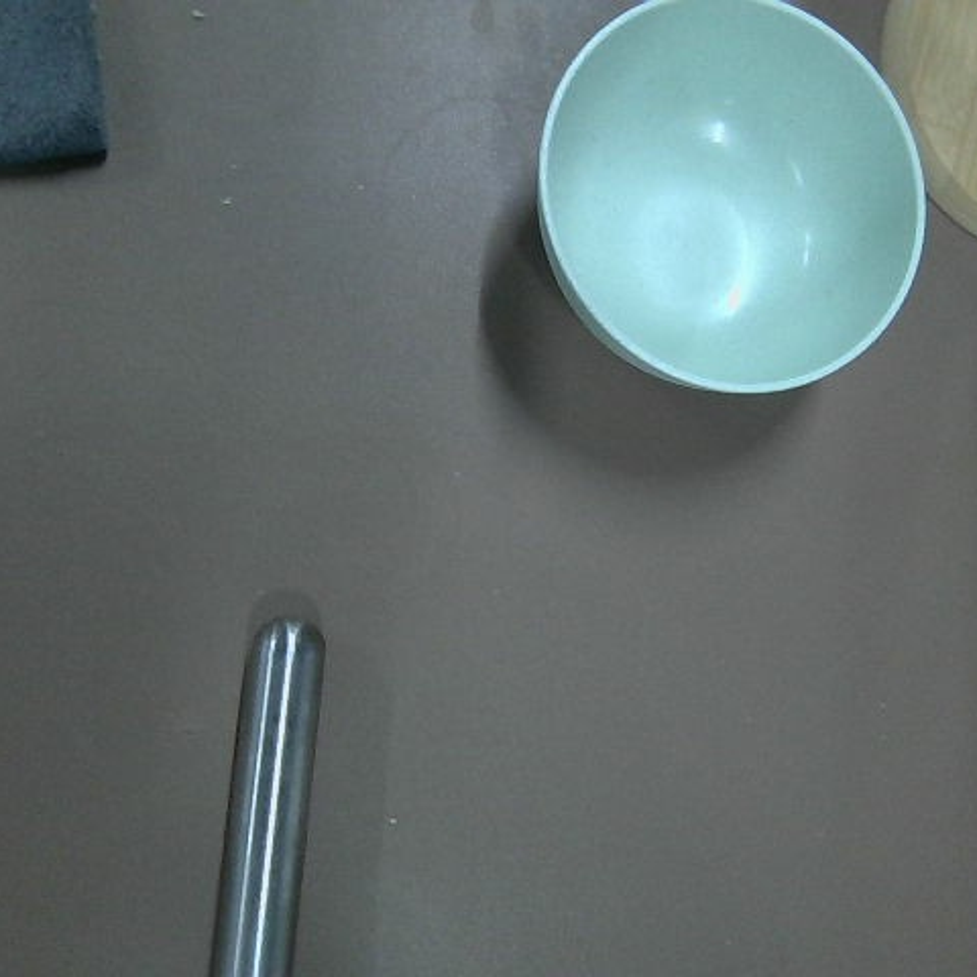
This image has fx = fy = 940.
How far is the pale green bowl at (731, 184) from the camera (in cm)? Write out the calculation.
Physical span: about 13.1 cm
Edges: (540, 196), (923, 196)
Span in pixels = 923 - 540 = 383 px
Depth = focal length * physical span / span in pixels = 940 * 13.1 / 383 = 32.2 cm
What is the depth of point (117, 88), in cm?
32.2
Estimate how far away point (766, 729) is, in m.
0.353
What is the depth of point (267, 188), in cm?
33.0
